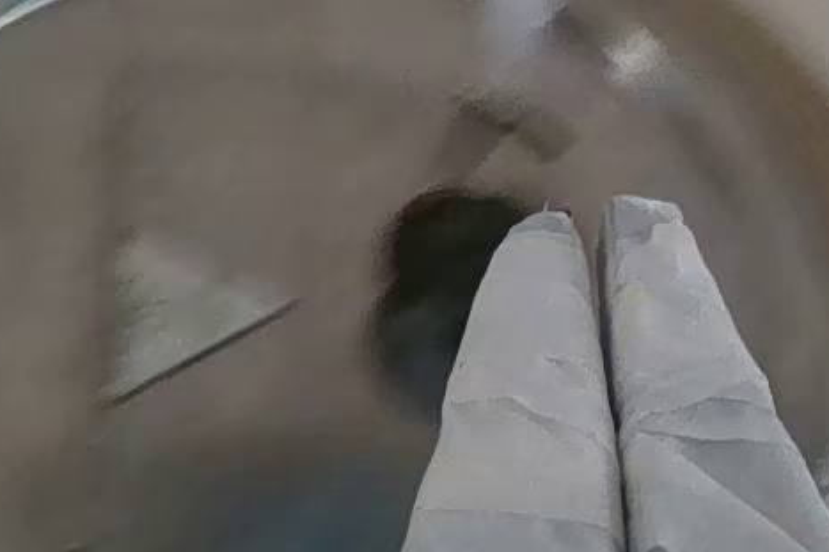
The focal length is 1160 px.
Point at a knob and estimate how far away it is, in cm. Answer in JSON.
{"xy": [421, 281], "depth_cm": 25.7}
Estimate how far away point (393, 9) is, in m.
0.317
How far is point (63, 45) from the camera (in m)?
0.291
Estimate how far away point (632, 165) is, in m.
0.306
